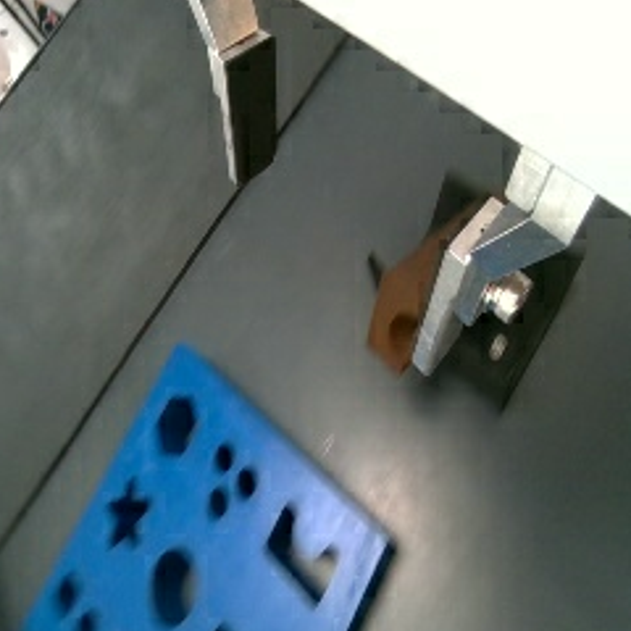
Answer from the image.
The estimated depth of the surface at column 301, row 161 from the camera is 47 cm.
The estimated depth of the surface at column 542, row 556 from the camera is 29 cm.
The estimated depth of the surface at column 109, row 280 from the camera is 44 cm.
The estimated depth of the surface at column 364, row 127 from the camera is 46 cm.
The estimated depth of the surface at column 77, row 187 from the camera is 42 cm.
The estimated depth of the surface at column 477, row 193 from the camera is 35 cm.
